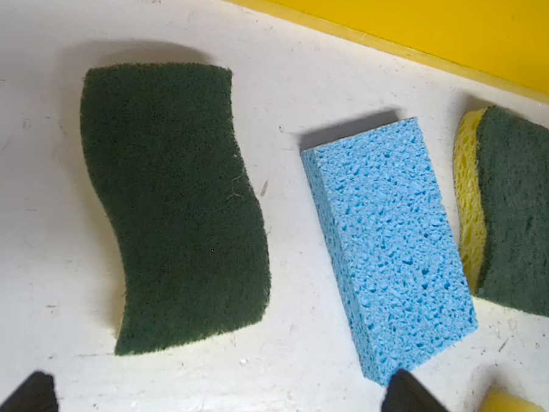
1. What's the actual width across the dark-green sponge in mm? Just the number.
65
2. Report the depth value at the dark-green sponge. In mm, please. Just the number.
173
